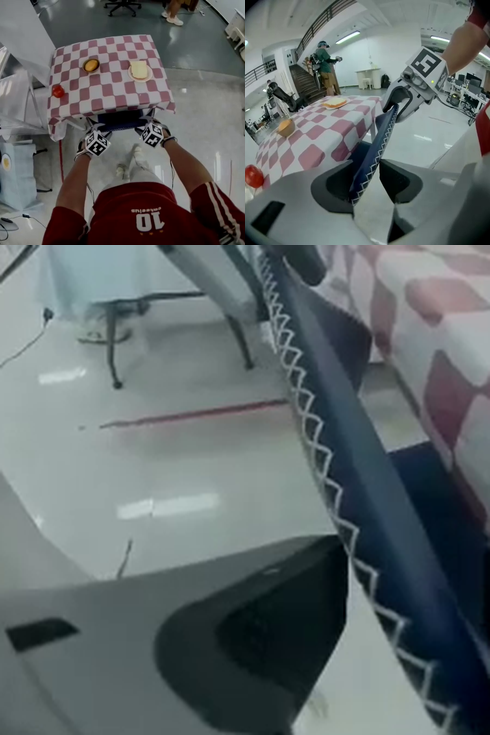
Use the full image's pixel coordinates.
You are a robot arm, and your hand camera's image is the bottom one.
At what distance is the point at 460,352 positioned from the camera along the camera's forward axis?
0.193 meters

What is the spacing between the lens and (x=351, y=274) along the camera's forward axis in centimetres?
37.1

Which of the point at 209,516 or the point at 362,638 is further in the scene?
the point at 209,516

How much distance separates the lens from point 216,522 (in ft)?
3.427

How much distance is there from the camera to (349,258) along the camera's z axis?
0.367m

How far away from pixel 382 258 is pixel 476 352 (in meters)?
0.187

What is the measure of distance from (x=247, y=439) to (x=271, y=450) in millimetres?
96

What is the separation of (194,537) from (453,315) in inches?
36.58

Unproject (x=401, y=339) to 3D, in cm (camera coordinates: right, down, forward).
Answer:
(15.0, -15.1, 28.5)

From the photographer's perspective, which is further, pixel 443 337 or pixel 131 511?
pixel 131 511

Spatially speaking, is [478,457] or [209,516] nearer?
[478,457]

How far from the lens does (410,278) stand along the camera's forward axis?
0.242 meters

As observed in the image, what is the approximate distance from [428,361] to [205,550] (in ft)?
2.818

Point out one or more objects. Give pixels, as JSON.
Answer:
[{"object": "backrest", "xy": [358, 474]}]

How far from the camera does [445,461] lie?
10.95 inches

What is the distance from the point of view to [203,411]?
4.131 ft

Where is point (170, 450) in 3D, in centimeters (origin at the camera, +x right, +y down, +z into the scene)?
(-24.7, -12.2, 119.8)

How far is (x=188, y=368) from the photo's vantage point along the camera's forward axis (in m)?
1.388
